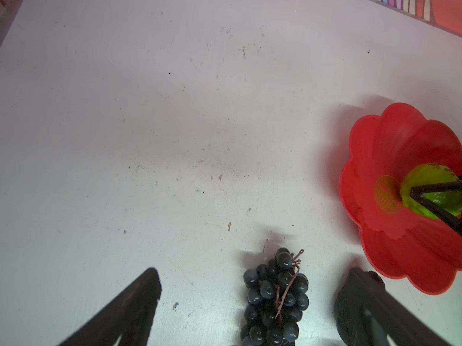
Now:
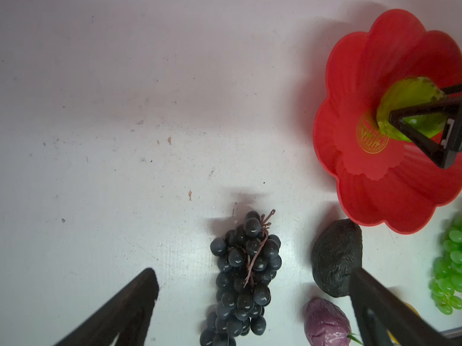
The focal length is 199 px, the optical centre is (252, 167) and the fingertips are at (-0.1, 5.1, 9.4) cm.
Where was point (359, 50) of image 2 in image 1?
[374, 128]
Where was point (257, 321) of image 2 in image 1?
out of view
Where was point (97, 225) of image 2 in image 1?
[149, 241]
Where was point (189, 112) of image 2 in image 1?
[239, 158]
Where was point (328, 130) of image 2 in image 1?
[350, 187]
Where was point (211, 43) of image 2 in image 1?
[260, 111]
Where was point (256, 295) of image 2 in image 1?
[285, 330]
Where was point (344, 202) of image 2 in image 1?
[368, 252]
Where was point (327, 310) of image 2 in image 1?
out of view
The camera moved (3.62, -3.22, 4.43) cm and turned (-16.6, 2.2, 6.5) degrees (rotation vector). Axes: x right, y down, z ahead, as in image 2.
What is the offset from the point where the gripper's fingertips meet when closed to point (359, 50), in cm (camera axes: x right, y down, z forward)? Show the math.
Match in image 1: (374, 128)
Lens distortion: small
With the camera's turn undone = (374, 128) rotated by (16.6, -2.2, -6.5) degrees = (368, 49)
Shift in x = 368 - 359 = 9 px, too small to triangulate
Depth ≈ 24.0 cm
Right of the camera ≈ 12.8 cm
Down from the camera ≈ -13.2 cm
From the fingertips = (right, down, depth) - fingertips = (12.8, -13.2, 24.0) - (-0.1, 5.1, 9.4) = (12.9, -18.3, 14.6) cm
Is that point where the fingertips would close? no
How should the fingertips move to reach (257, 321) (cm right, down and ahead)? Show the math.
Match in image 1: out of view, so can't triangulate
Depth ≈ 22.4 cm
Right of the camera ≈ 0.6 cm
Down from the camera ≈ 16.3 cm
From the fingertips = (right, down, depth) - fingertips = (0.6, 16.3, 22.4) - (-0.1, 5.1, 9.4) = (0.7, 11.2, 13.0) cm
Is that point where the fingertips would close? no
